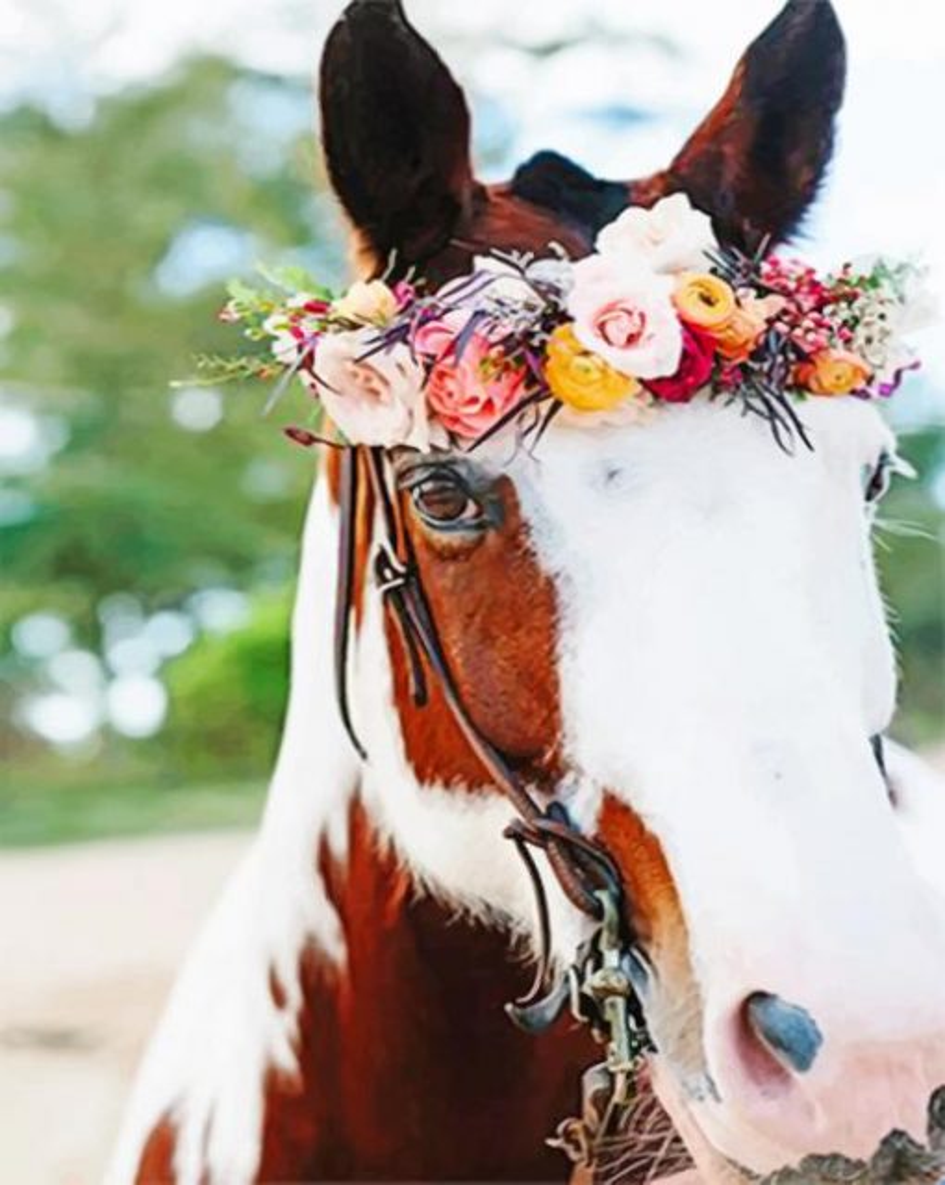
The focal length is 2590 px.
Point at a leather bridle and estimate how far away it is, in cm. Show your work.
Pixel: (530, 829)
Edges: (341, 451), (630, 1102)
Apparent size = √((630 - 341)² + (1102 - 451)²) = 712 px
Physical size ≈ 35.4 cm
Distance = focal length · physical size / apparent size = 2590 · 35.4 / 712 = 128.8 cm
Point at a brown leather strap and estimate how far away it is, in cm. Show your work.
Pixel: (486, 753)
Edges: (367, 460), (593, 917)
Apparent size = √((593 - 367)² + (917 - 460)²) = 510 px
Physical size ≈ 26.2 cm
Distance = focal length · physical size / apparent size = 2590 · 26.2 / 510 = 133.1 cm
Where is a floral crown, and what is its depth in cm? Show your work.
Pixel: (584, 334)
Edges: (206, 368), (918, 318)
Apparent size = √((918 - 206)² + (368 - 318)²) = 714 px
Physical size ≈ 36.2 cm
Distance = focal length · physical size / apparent size = 2590 · 36.2 / 714 = 131.3 cm
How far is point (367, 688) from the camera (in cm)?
141.8
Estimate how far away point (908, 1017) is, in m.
1.124
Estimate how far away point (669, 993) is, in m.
1.213
